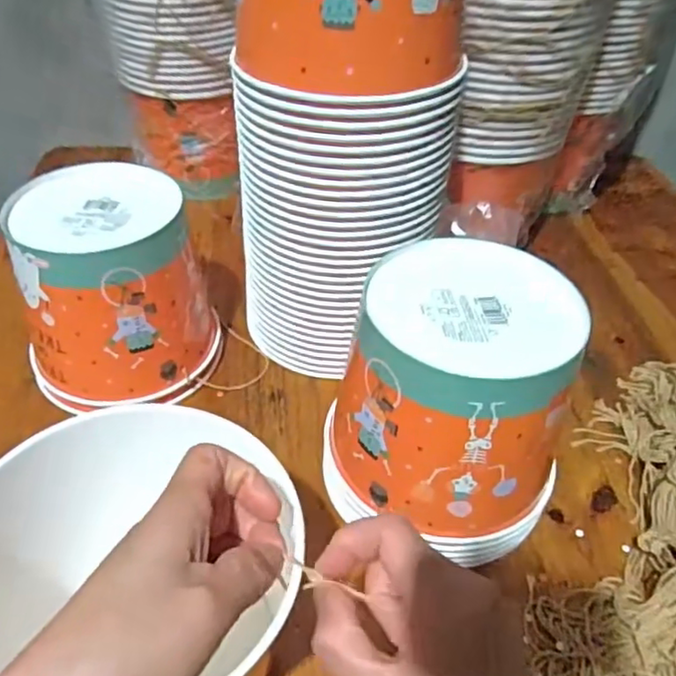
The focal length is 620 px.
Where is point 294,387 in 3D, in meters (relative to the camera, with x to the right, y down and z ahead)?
(-0.038, 0.044, 0.540)

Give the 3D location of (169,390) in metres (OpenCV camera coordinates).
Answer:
(-0.138, 0.043, 0.499)

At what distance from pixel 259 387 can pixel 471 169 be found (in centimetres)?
28.2

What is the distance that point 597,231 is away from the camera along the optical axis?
74.7 cm

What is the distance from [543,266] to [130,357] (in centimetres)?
30.4

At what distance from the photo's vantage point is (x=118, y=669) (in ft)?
0.623

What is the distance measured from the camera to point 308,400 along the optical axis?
1.729 feet

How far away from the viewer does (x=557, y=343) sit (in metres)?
0.347

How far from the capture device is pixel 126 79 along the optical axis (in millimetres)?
668

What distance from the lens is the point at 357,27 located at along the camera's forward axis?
14.40 inches

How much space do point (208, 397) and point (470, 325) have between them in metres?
0.249

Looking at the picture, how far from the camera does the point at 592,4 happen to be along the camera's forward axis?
1.652ft

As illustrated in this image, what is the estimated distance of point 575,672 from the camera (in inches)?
14.34

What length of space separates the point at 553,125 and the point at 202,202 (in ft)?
1.314

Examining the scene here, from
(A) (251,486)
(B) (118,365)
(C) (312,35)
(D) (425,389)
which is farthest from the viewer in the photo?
(B) (118,365)

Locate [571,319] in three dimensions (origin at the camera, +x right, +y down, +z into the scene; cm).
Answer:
(13.4, -1.0, 36.1)

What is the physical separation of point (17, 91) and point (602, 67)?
686 mm

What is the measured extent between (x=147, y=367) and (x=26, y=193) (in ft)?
0.536

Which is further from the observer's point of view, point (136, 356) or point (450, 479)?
point (136, 356)

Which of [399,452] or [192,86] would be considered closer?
[399,452]

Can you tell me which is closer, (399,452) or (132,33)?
(399,452)

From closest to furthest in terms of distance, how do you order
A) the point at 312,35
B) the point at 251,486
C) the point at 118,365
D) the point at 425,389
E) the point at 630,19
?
the point at 251,486 → the point at 425,389 → the point at 312,35 → the point at 118,365 → the point at 630,19

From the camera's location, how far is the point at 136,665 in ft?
0.631
